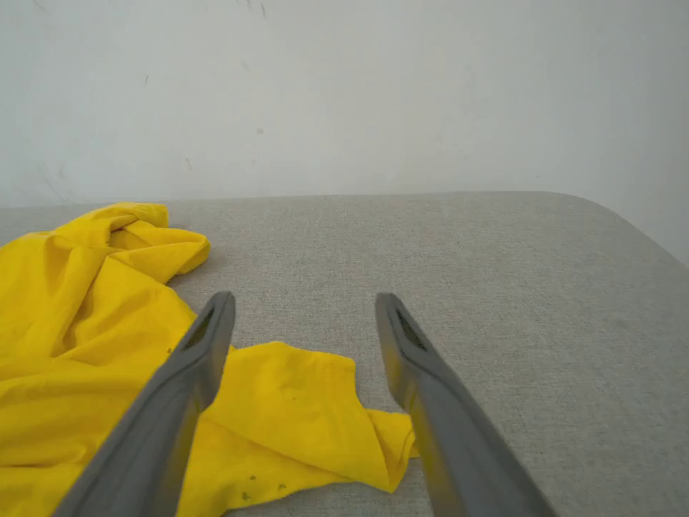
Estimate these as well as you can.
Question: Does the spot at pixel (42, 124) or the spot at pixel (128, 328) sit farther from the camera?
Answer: the spot at pixel (42, 124)

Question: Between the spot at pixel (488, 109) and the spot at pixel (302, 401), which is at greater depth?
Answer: the spot at pixel (488, 109)

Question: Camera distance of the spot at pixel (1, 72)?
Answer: 17.6in

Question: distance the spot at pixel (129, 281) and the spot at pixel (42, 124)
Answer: 18.5in

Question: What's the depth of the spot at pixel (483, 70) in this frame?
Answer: 19.0in

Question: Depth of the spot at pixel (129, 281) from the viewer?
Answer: 9.2in

